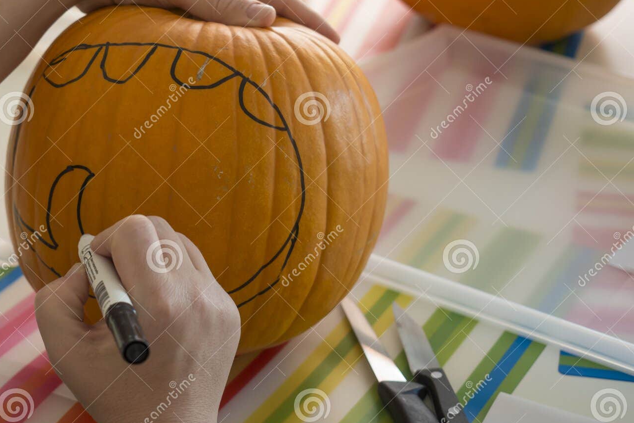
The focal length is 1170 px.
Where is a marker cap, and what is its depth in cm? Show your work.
Pixel: (127, 332)
Endpoints: (115, 304), (140, 362)
Size in the image = sqrt((140 - 115)**2 + (362 - 304)**2) = 63 px
Actual size ~ 3.4 cm
Distance from the camera = focal length * actual size / size in the image = 1170 * 3.4 / 63 = 63.1 cm
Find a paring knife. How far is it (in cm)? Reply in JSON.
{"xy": [402, 399], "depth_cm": 84.1}
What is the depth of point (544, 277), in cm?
98.7
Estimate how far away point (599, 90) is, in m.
1.204
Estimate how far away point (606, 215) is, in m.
1.056
